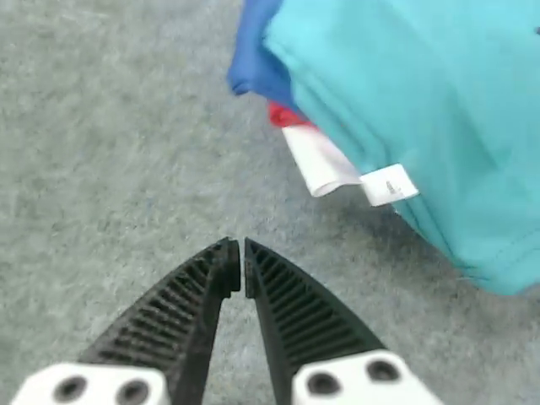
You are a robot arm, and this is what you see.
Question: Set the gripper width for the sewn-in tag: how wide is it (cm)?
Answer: roughly 1.8 centimeters

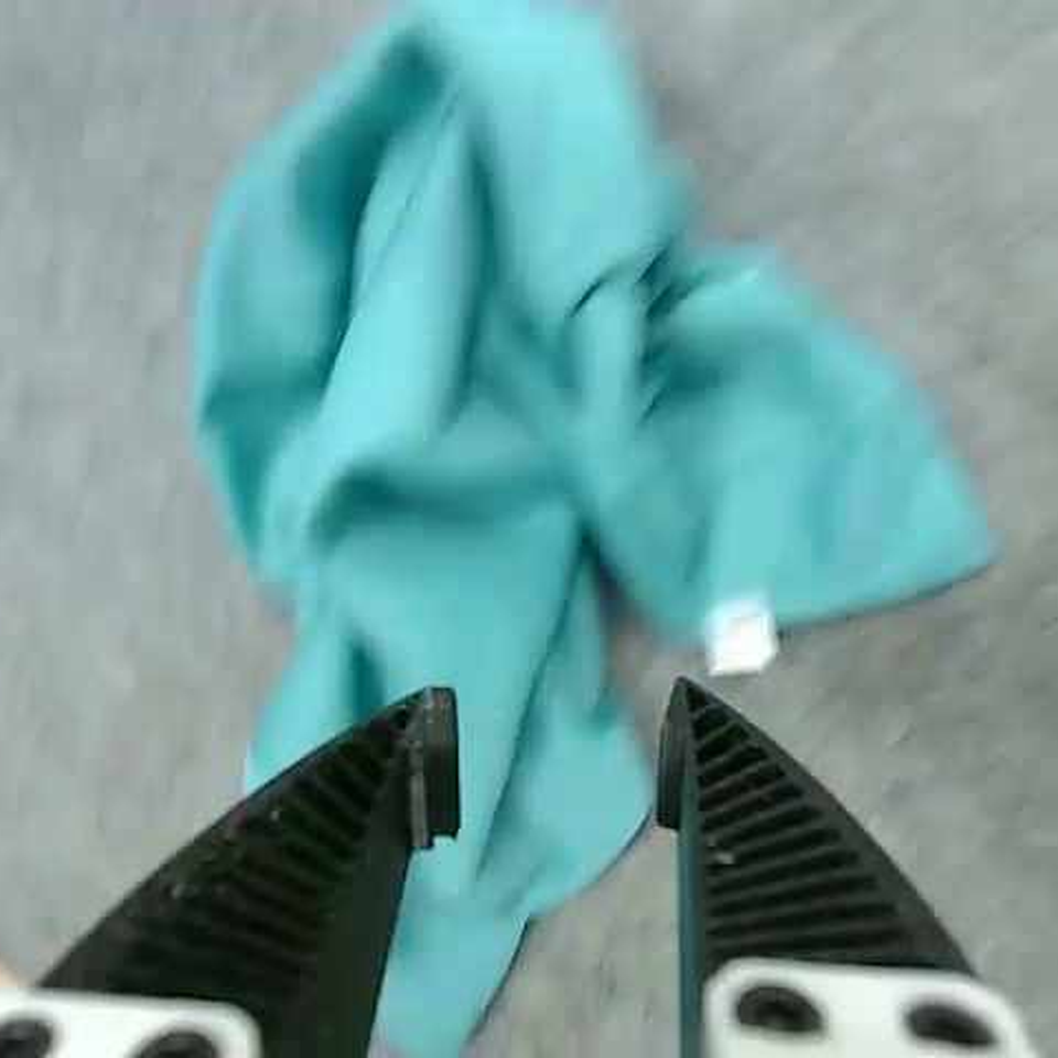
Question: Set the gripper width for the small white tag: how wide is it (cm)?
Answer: roughly 1.7 centimeters

